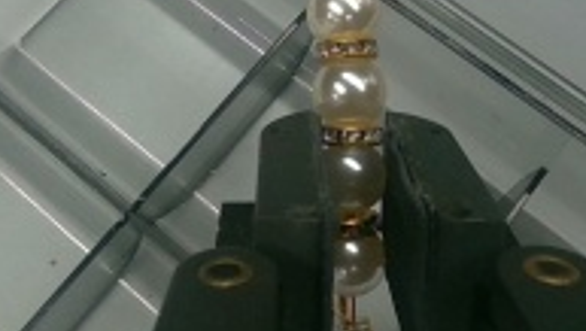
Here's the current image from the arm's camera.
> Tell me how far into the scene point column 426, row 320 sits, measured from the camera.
8.0cm
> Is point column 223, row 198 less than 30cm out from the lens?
yes
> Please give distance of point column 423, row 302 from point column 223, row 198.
8.0cm
